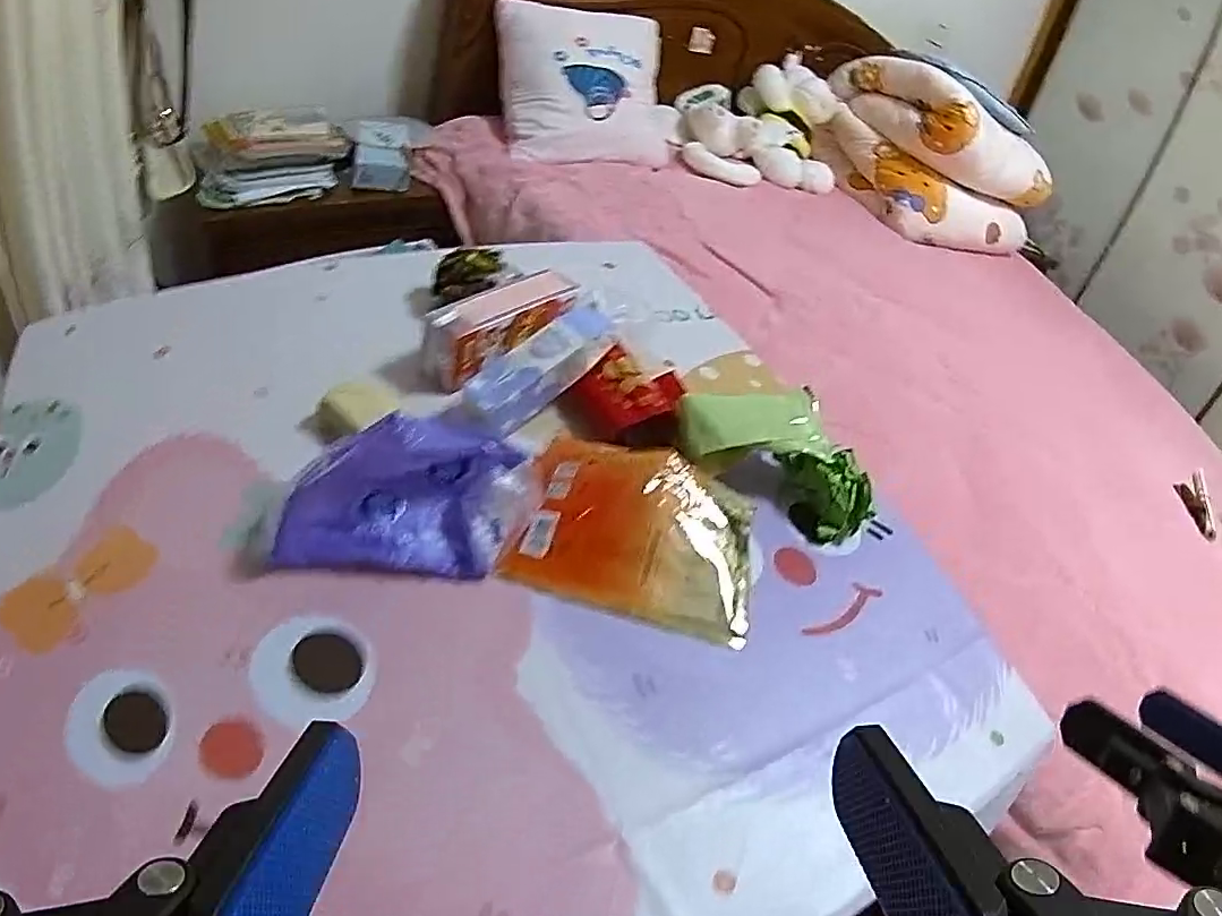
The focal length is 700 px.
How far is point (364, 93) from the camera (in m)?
1.304
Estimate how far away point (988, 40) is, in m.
1.904
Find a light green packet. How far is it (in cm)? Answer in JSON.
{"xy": [742, 426], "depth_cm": 48.3}
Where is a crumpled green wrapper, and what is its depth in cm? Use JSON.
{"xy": [827, 488], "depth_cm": 49.3}
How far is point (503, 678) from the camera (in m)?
0.361
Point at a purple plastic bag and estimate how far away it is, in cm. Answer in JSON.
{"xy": [396, 511], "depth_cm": 39.4}
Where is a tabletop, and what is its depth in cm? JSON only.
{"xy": [453, 867], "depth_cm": 29.2}
